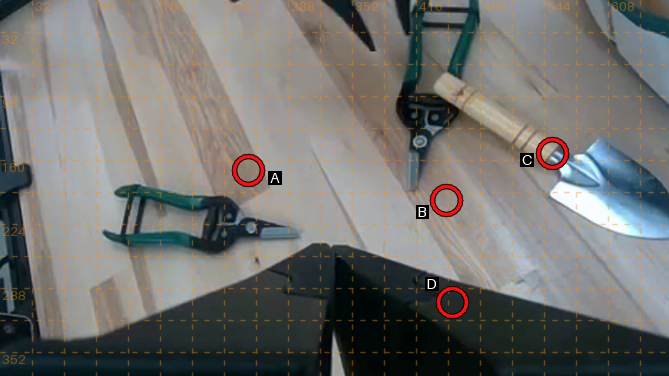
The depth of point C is 32.9 cm.
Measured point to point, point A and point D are 33.0 cm apart.
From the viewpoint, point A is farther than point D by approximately 31.7 cm.
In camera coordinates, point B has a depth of 33.7 cm.
